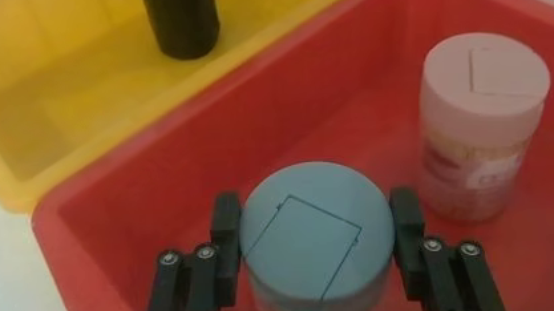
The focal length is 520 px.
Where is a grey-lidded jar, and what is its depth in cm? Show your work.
Pixel: (316, 241)
Endpoints: (241, 238), (393, 238)
Span in pixels = 393 - 241 = 152 px
Actual span ≈ 4.7 cm
Depth = focal length * actual span / span in pixels = 520 * 4.7 / 152 = 16.1 cm
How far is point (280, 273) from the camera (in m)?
0.15
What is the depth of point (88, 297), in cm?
17.2
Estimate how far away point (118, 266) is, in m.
0.23
